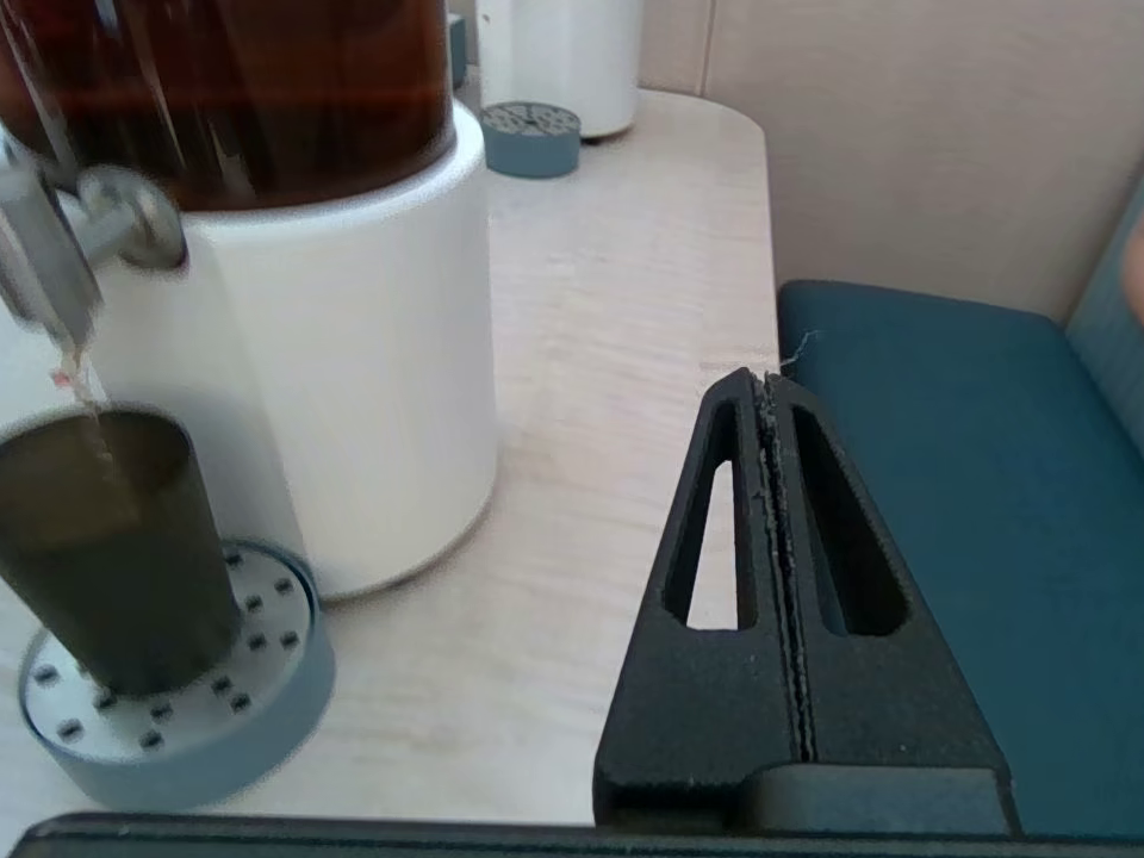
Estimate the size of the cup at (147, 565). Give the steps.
Actual span ≈ 12.3 cm
Edge pixels: (24, 429), (227, 652)
Span in the image = √((227 − 24)² + (652 − 429)²) = 302 px
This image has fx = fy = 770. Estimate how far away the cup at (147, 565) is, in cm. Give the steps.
Distance from the camera = focal length × actual span / span in the image = 770 × 12.3 / 302 = 31.4 cm
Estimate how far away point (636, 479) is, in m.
0.538
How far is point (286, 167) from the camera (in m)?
0.297
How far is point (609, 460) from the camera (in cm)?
55.1
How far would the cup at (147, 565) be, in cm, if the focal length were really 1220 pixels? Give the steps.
Distance from the camera = focal length × actual span / span in the image = 1220 × 12.3 / 302 = 49.7 cm
